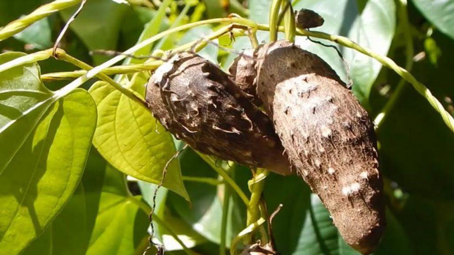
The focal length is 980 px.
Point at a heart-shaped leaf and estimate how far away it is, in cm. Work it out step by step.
Position in the image: (134, 139)
Edge pixels: (90, 88), (186, 198)
Span in pixels = sqrt((186 - 90)^2 + (198 - 88)^2) = 146 px
Physical span: about 9.3 cm
Distance from the camera = focal length * physical span / span in pixels = 980 * 9.3 / 146 = 62.4 cm
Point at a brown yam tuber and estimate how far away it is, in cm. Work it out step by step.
Position in the image: (326, 139)
Edge pixels: (275, 42), (377, 244)
Span in pixels = sqrt((377 - 275)^2 + (244 - 42)^2) = 226 px
Physical span: about 11.4 cm
Distance from the camera = focal length * physical span / span in pixels = 980 * 11.4 / 226 = 49.4 cm
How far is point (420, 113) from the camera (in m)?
0.789
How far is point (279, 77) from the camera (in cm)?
52.3
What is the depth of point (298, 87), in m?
0.511
